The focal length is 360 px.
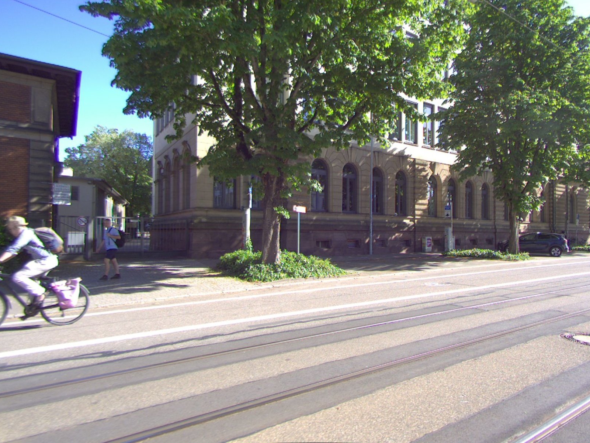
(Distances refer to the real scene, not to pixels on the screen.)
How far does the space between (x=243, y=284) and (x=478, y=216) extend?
80.6 ft

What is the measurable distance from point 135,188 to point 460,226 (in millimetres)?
51509

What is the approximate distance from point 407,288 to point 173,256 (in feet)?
41.9

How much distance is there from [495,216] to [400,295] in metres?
25.9

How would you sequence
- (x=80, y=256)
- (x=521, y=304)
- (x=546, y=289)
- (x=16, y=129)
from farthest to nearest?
(x=16, y=129)
(x=546, y=289)
(x=521, y=304)
(x=80, y=256)

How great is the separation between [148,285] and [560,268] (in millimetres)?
15626

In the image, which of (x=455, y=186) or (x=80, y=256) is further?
(x=455, y=186)

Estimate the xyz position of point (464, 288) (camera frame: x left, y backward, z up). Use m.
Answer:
(-4.52, -9.43, -1.72)

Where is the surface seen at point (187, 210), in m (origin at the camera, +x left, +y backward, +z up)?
(5.36, -18.53, 0.53)

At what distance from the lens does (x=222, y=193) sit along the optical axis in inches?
740

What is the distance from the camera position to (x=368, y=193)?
21.8m

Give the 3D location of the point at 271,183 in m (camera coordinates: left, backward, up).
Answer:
(0.78, -12.28, 1.22)

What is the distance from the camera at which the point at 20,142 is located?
1438cm

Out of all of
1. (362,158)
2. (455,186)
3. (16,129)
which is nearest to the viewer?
(16,129)

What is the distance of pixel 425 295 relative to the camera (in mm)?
8503

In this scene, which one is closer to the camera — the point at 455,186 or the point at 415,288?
the point at 415,288

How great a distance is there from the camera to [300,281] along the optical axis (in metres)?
11.5

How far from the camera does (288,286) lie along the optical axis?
1056 cm

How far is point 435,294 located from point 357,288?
2.06 metres

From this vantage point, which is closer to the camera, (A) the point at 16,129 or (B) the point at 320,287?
(B) the point at 320,287

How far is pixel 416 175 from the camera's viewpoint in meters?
24.6

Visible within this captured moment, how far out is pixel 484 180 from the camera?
2952cm

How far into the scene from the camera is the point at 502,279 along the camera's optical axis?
11.2 metres
